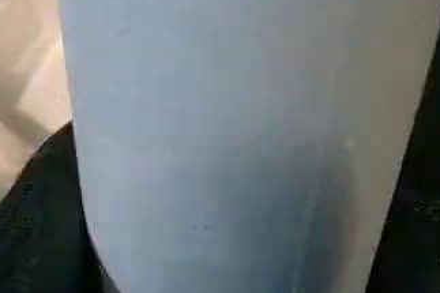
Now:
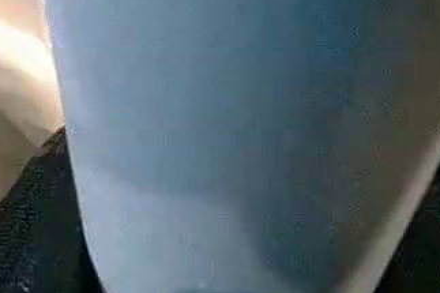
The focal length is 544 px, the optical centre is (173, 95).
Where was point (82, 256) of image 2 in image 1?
on the gripper
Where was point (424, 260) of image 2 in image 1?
on the gripper
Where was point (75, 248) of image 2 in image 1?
on the gripper
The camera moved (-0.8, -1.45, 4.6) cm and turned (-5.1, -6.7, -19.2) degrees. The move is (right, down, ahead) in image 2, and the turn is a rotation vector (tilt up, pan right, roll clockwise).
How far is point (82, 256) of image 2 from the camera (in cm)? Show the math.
Same point in image 1: it moves with the camera, so can't triangulate
Depth: about 7.2 cm
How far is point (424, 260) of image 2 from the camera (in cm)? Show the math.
Same point in image 1: it moves with the camera, so can't triangulate
Depth: about 6.8 cm
